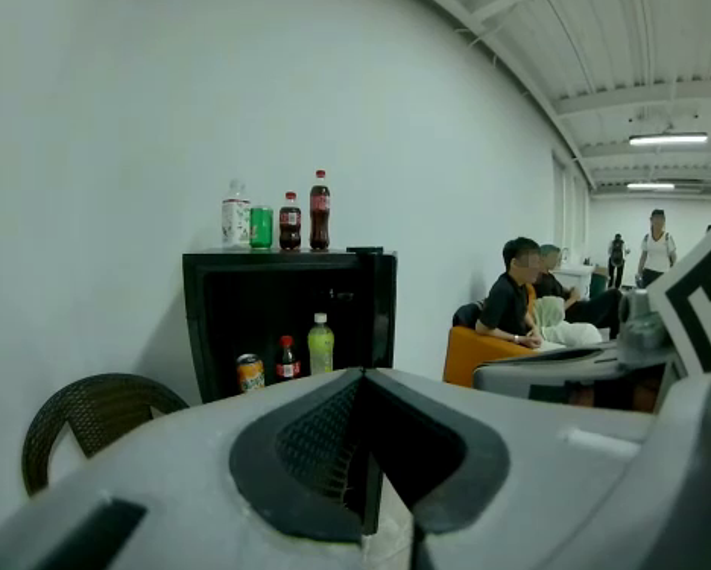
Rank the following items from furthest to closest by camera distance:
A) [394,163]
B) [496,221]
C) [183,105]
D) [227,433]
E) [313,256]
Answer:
[496,221]
[394,163]
[183,105]
[313,256]
[227,433]

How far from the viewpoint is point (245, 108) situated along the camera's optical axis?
63.0cm

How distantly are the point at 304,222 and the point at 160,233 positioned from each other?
50.0cm

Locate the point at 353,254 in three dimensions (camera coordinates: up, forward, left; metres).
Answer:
(0.065, 0.486, 0.005)

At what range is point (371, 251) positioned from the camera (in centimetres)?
47.1

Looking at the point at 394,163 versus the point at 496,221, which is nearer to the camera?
the point at 394,163

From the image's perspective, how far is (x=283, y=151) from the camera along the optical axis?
736 mm

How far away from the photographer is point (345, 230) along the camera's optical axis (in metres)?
0.928

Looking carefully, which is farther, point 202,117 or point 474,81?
point 474,81

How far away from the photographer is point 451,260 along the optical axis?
1.310 metres

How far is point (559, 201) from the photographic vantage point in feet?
8.025

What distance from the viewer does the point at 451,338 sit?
1.389 metres

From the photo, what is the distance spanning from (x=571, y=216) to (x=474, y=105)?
315.1 cm

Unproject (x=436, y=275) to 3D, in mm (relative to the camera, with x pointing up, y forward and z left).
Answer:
(47, 1259, -462)

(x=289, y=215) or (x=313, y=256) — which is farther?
(x=289, y=215)

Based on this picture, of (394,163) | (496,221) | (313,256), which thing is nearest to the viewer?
(313,256)

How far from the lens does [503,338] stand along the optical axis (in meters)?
1.150

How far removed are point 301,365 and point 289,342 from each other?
0.081 m

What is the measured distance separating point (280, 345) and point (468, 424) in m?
0.583

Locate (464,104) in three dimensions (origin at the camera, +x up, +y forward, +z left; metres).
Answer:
(1.200, 1.171, -0.733)

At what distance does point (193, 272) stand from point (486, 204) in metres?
1.714

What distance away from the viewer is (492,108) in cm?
134.4

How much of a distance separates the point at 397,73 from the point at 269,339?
4.412 feet
